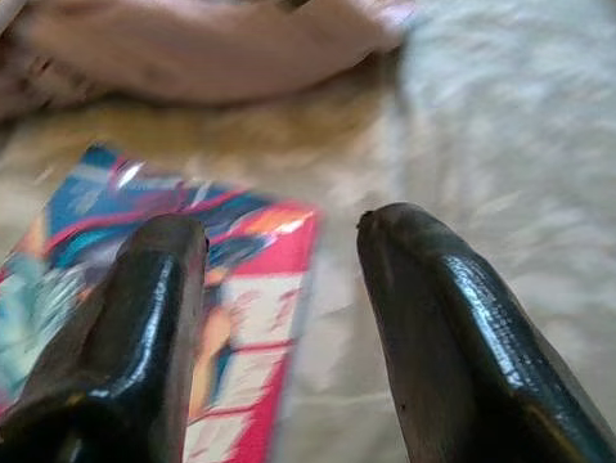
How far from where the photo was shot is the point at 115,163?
1.010 feet

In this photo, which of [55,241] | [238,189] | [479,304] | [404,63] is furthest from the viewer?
[404,63]

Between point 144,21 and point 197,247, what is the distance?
29.9cm

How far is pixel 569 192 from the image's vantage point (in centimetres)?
39.4

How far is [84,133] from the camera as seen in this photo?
344 mm

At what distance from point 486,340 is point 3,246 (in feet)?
0.903

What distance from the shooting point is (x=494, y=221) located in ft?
1.169

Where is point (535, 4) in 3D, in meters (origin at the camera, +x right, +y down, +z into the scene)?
(0.273, -0.273, 0.651)

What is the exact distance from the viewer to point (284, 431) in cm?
22.7

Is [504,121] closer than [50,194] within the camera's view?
No

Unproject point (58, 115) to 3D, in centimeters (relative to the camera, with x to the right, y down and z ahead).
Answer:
(-17.5, -8.1, 35.1)

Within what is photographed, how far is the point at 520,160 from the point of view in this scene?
412 millimetres

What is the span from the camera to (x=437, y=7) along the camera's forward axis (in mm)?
595

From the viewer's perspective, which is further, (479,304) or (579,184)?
(579,184)

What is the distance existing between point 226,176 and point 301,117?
93 mm

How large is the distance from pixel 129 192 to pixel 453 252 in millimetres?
258

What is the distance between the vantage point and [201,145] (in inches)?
14.08

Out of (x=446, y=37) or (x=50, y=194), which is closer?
(x=50, y=194)

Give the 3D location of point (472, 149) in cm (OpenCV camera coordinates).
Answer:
(12.5, -6.3, 41.0)

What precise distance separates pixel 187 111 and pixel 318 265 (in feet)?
0.543

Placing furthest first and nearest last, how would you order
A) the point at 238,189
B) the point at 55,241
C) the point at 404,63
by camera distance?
the point at 404,63 > the point at 238,189 > the point at 55,241

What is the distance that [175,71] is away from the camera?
357 mm
